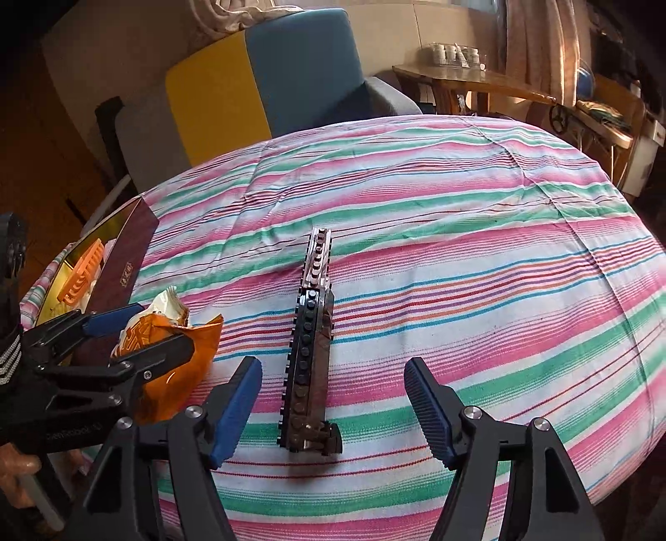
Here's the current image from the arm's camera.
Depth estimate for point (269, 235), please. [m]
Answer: 0.23 m
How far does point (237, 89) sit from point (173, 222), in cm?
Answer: 74 cm
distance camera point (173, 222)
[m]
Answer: 0.30 m
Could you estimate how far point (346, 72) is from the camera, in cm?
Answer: 64 cm
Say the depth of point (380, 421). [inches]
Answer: 5 in
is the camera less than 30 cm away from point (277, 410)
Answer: yes
